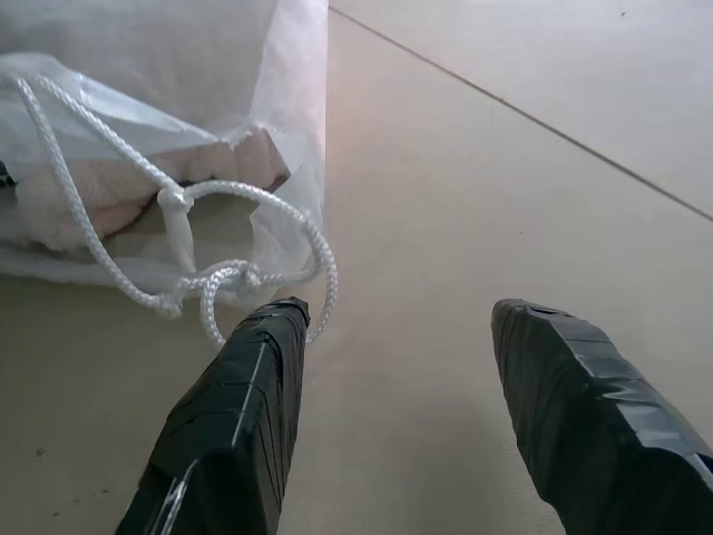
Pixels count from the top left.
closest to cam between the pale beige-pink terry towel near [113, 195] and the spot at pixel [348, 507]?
the spot at pixel [348, 507]

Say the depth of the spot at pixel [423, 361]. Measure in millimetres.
113 mm

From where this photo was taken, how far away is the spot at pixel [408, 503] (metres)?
0.091 m

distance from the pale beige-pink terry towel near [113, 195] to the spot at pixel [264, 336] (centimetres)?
8.1 cm

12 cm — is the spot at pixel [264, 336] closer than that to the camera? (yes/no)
yes

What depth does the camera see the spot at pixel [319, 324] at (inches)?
4.8 in

